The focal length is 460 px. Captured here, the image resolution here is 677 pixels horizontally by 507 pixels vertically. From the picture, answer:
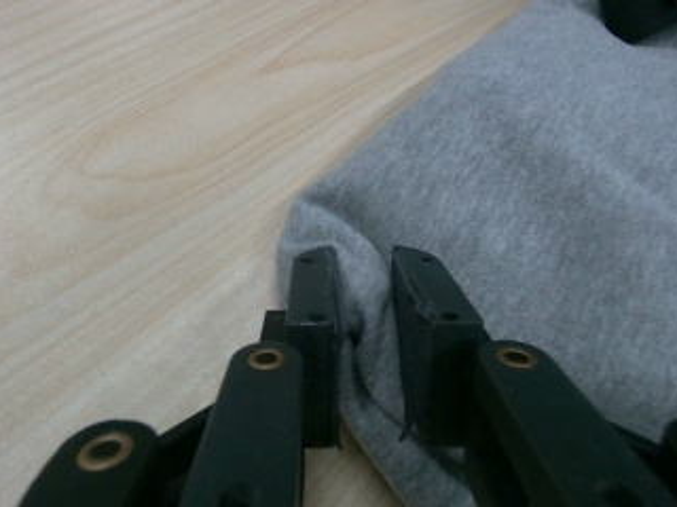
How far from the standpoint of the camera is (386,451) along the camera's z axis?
0.08m

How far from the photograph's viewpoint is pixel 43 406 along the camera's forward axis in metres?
0.10

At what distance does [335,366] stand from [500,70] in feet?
0.45

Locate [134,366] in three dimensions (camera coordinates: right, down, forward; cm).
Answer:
(-4.7, 2.6, 10.3)

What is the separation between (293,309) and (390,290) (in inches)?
1.08

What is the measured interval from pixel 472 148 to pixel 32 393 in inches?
5.07

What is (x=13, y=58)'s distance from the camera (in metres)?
0.15

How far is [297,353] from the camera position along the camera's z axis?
7.0cm

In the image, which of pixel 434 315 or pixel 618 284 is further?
pixel 618 284

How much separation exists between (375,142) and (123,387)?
92mm

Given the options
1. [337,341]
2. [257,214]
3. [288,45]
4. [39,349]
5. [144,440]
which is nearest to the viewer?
[144,440]

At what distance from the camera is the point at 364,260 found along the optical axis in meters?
0.10

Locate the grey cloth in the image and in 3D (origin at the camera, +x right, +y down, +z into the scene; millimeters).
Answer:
(563, 191), at (63, -18, 131)

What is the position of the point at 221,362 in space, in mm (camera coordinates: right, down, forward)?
(-28, 26, 107)

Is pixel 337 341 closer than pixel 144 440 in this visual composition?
No

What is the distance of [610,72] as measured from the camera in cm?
17.7

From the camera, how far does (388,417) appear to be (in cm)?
8.7

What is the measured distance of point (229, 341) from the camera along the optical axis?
0.360 ft
